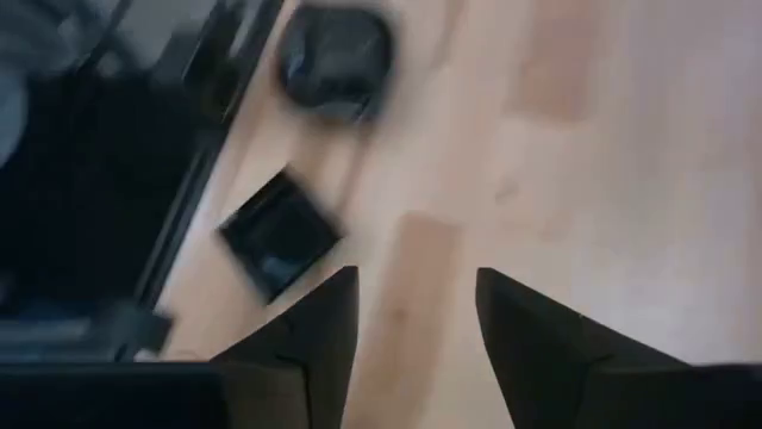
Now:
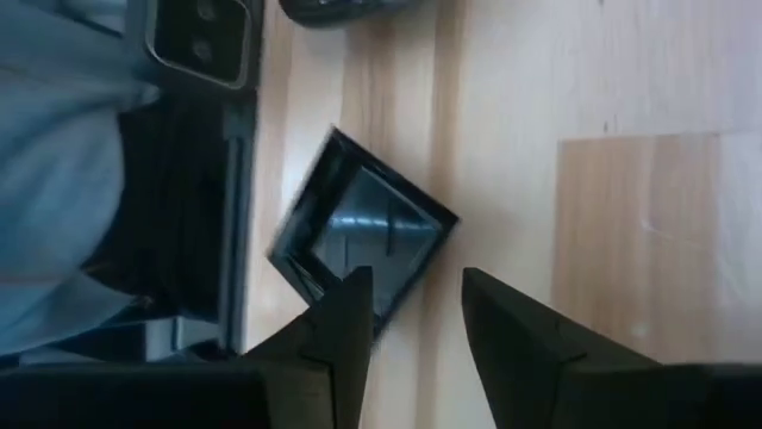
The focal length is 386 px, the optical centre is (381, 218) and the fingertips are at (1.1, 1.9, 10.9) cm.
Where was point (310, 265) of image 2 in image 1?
[244, 245]
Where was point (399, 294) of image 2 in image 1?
[295, 276]
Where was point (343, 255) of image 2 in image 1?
[266, 244]
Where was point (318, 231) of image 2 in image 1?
[253, 226]
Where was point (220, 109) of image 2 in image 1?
[196, 128]
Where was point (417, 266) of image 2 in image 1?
[311, 259]
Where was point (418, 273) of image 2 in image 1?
[310, 263]
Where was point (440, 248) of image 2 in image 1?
[328, 251]
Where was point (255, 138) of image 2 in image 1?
[219, 155]
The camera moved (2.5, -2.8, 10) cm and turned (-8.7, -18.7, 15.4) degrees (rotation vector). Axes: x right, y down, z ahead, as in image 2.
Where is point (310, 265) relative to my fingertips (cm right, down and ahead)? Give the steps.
Same point in image 1: (244, 245)
Lens distortion: small
Corrected for the turn = (244, 245) rotated by (8.7, 18.7, -15.4) degrees = (378, 204)
Parallax in x = 378 − 310 = 68 px
Pixels from centre = 378 − 381 = -3 px
Depth = (focal length × move right − pixels from centre × move ahead) / parallax = (386 × 2.5 − (-3) × 10) / 68 = (965 − (-30)) / 68 = 995 / 68 = 14.6 cm
Right of the camera = (x − centre x) × depth / focal length = (310 − 381) × 14.6 / 386 = -2.7 cm
Down from the camera = (y − centre y) × depth / focal length = (265 − 218) × 14.6 / 386 = 1.8 cm
Offset = (right, down, depth) − fingertips = (-2.7, 1.8, 14.6) − (1.1, 1.9, 10.9) = (-3.8, -0.1, 3.7) cm
Is that point where the fingertips would close? no
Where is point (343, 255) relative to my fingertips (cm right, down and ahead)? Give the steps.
Same point in image 1: (266, 244)
Lens distortion: small
Corrected for the turn = (266, 244) rotated by (8.7, 18.7, -15.4) degrees = (397, 197)
Parallax in y = 197 − 255 = -58 px
Pixels from centre = 197 − 218 = -21 px
Depth = (focal length × move down − pixels from centre × move ahead) / parallax = (386 × (-2.8) − (-21) × 10) / (-58) = (-1080.8 − (-210)) / (-58) = -870.8 / (-58) = 15.0 cm
Right of the camera = (x − centre x) × depth / focal length = (343 − 381) × 15.0 / 386 = -1.5 cm
Down from the camera = (y − centre y) × depth / focal length = (255 − 218) × 15.0 / 386 = 1.4 cm
Offset = (right, down, depth) − fingertips = (-1.5, 1.4, 15.0) − (1.1, 1.9, 10.9) = (-2.6, -0.5, 4.1) cm
Is that point where the fingertips would close? no
